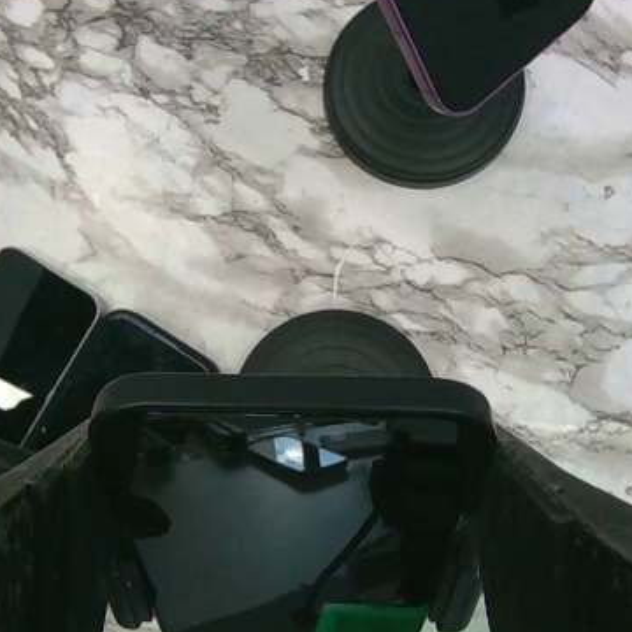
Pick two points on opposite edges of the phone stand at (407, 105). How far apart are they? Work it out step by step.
Actual span ~ 10.6 cm
Endpoints: (327, 67), (499, 150)
Apparent span = sqrt((499 - 327)**2 + (150 - 67)**2) = 191 px
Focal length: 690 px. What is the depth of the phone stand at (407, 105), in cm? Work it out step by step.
Depth = focal length * actual span / apparent span = 690 * 10.6 / 191 = 38.3 cm
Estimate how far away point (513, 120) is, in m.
0.377
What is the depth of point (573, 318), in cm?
38.2
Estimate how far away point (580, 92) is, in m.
0.390
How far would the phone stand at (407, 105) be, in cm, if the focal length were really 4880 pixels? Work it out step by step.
Depth = focal length * actual span / apparent span = 4880 * 10.6 / 191 = 270.8 cm
